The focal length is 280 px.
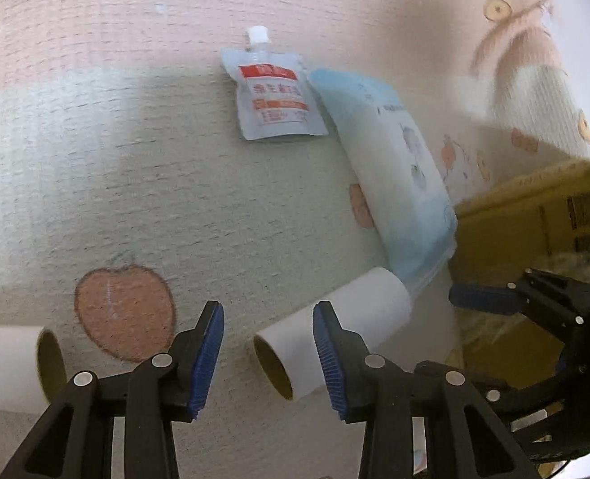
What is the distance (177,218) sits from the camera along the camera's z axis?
13.7 centimetres

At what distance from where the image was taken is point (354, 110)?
0.570 ft

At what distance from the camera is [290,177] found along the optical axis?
17.6 centimetres

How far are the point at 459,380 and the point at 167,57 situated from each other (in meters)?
0.221

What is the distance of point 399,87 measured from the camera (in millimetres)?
271

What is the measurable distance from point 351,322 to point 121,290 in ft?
0.408

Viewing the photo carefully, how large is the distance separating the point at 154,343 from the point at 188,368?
6.6 centimetres

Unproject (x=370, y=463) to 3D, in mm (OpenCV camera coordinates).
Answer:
(18, 48, 44)

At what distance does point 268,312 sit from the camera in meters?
0.155

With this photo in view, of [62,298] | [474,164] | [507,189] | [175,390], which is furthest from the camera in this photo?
[474,164]

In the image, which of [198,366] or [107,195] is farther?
[107,195]

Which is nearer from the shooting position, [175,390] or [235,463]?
[175,390]

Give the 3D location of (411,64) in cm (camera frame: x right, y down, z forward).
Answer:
(16.4, -23.6, 29.7)

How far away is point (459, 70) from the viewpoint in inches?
14.05

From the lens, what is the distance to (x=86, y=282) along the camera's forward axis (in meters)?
0.108

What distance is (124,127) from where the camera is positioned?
125mm

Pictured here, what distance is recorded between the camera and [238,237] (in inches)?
6.03

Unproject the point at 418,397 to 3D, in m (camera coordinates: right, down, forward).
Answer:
(0.037, 0.046, 0.065)

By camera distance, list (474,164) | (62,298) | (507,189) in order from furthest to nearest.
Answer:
(474,164) → (507,189) → (62,298)

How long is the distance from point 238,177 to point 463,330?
0.928 feet

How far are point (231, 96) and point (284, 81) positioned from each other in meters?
0.045

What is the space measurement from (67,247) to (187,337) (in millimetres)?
86

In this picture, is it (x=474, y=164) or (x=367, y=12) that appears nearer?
(x=367, y=12)
